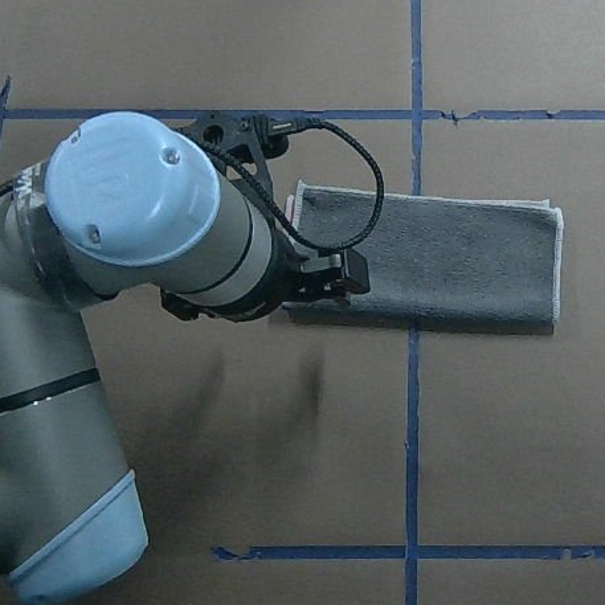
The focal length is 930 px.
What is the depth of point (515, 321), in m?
0.820
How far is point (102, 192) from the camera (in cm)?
45.8
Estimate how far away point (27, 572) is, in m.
0.481
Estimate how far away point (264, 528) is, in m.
0.762
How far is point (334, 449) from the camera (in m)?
0.785
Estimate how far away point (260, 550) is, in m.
0.757
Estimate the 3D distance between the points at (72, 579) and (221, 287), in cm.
17.9
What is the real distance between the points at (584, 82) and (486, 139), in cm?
11.5
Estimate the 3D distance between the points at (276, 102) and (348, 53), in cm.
9.0
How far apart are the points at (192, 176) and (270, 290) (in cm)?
16.1
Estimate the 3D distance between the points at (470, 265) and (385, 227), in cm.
8.5
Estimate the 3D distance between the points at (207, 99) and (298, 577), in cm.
44.8
